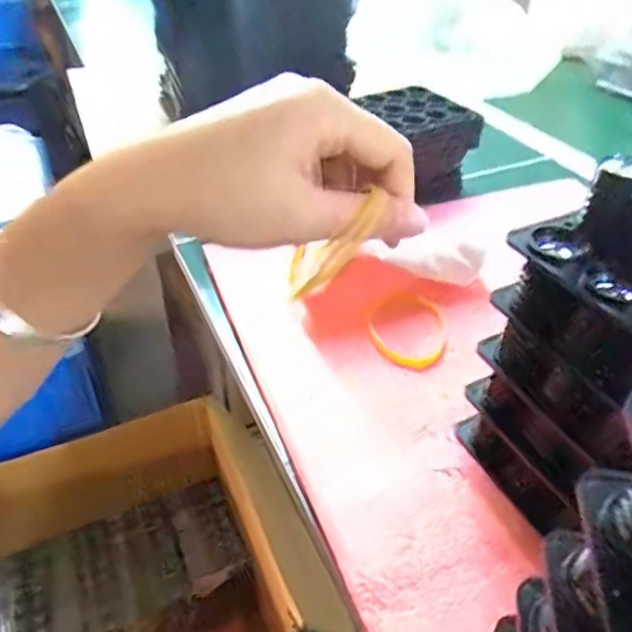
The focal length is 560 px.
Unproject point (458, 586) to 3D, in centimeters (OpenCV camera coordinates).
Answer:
(6.9, 13.0, 27.0)

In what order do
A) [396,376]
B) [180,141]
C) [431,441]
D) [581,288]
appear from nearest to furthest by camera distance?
[180,141] → [581,288] → [431,441] → [396,376]

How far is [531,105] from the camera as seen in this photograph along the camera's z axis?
80.1 cm

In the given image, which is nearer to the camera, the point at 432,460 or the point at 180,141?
the point at 180,141

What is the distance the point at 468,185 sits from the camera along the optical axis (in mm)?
591

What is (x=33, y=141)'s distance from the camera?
1246 millimetres

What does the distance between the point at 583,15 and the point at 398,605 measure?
1.04 m

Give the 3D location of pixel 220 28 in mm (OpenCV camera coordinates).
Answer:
(-101, -304, 594)

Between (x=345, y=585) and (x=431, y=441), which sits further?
(x=431, y=441)

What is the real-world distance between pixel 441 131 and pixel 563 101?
38.5cm

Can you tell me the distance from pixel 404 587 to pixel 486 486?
80 millimetres

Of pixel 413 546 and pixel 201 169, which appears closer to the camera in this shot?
pixel 201 169

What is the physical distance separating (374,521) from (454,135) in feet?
1.26

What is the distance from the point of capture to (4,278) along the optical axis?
0.906 ft

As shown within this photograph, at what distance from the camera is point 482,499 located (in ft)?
1.01

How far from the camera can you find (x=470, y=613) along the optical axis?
26.0 cm

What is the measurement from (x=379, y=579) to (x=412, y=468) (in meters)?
0.07

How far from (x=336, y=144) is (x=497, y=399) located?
6.51 inches

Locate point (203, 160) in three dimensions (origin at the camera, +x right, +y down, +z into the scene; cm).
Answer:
(-4.4, -6.1, 22.1)

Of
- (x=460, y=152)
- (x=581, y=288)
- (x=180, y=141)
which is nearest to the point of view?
(x=180, y=141)

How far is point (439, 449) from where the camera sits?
331 millimetres

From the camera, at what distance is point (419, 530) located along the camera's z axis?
29.1 cm

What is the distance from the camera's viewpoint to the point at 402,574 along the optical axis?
10.80 inches
